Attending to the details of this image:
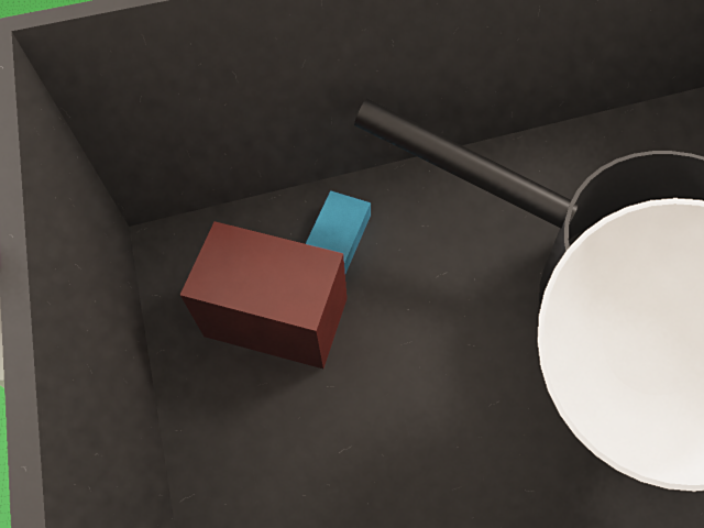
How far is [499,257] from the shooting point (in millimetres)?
572

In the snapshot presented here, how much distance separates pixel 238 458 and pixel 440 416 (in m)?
0.15

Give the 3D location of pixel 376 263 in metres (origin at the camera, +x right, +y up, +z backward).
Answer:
(0.021, 0.000, -0.573)

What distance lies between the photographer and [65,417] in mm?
327

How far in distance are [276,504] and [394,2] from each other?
1.174 feet

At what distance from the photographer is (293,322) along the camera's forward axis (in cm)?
46.7

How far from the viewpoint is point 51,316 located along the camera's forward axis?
1.132 feet

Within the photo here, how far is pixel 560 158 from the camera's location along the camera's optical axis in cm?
62.0

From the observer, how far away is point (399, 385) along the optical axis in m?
0.52

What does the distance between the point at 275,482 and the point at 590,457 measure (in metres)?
0.23

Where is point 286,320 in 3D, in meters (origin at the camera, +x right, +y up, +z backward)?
(-0.045, -0.039, -0.468)

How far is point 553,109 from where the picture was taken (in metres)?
0.62

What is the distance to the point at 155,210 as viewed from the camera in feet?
1.93

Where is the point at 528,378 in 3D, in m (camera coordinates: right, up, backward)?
(0.136, -0.089, -0.521)

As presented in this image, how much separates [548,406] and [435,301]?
0.12 metres

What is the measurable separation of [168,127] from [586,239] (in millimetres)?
308

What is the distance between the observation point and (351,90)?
0.53 m

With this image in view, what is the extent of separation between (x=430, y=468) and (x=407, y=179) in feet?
0.84
